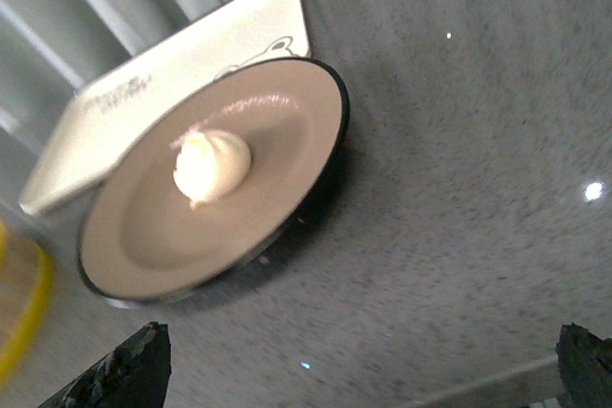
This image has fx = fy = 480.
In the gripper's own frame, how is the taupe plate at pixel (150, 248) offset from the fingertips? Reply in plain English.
Using the gripper's own axes, the move from the fingertips to the taupe plate at pixel (150, 248) is 124mm to the left, 112mm down and 212mm forward.
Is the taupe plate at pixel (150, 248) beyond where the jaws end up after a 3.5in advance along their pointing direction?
Yep.
